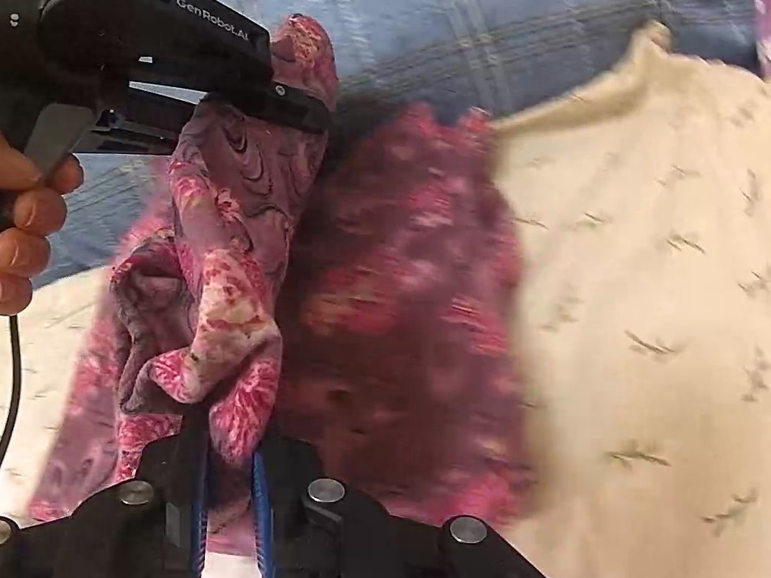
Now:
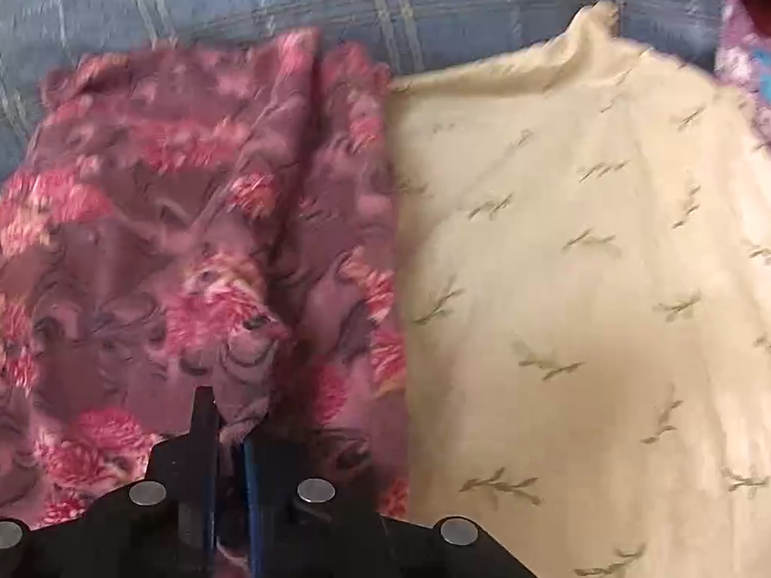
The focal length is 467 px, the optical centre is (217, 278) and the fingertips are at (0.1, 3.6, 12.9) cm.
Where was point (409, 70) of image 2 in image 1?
[501, 112]
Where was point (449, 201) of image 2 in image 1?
[556, 222]
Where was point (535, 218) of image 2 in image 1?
[627, 225]
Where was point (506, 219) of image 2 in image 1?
[604, 230]
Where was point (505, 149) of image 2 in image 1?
[594, 172]
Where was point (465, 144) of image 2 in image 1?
[560, 173]
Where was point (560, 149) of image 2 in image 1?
[640, 164]
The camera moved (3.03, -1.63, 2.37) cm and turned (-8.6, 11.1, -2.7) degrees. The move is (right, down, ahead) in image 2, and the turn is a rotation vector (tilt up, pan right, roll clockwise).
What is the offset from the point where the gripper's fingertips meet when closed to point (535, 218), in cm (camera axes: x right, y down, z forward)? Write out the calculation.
Same point in image 1: (627, 225)
Lens distortion: too large to triangulate
Estimated depth ~ 16.3 cm
Right of the camera ~ 13.4 cm
Down from the camera ~ -2.6 cm
From the fingertips = (right, down, depth) - fingertips = (13.4, -2.6, 16.3) - (0.1, 3.6, 12.9) = (13.3, -6.2, 3.4) cm
Between the fingers? no
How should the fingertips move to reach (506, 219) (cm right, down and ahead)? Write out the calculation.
Same point in image 1: (604, 230)
Lens distortion: too large to triangulate
Estimated depth ~ 17.0 cm
Right of the camera ~ 12.3 cm
Down from the camera ~ -2.5 cm
From the fingertips = (right, down, depth) - fingertips = (12.3, -2.5, 17.0) - (0.1, 3.6, 12.9) = (12.2, -6.1, 4.1) cm
Between the fingers? no
